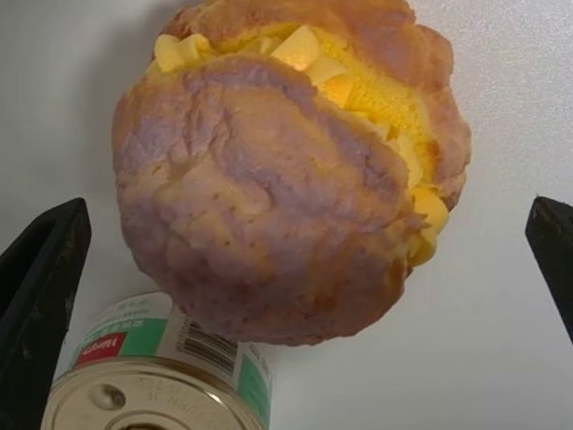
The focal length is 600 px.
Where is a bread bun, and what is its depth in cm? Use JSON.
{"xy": [293, 131], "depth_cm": 9.9}
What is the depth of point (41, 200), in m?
0.172
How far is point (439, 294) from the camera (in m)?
0.175
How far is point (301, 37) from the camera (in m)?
0.104
